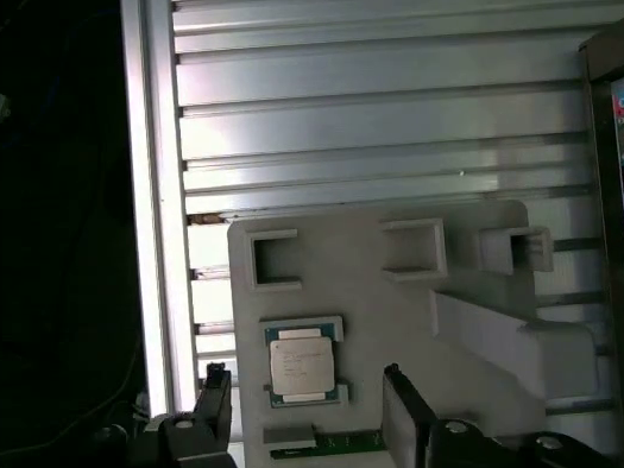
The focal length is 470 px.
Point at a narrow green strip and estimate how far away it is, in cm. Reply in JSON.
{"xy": [346, 443], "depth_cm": 31.6}
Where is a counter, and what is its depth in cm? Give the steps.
Pixel: (363, 68)
Endpoints: (133, 168), (594, 168)
Size in pixels = 594 - 133 = 461 px
Physical size ~ 33.9 cm
Depth = focal length * physical size / size in pixels = 470 * 33.9 / 461 = 34.6 cm
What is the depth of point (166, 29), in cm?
34.7
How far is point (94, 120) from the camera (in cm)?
116.6
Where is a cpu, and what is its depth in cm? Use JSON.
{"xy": [303, 362], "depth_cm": 32.0}
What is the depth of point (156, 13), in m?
0.348
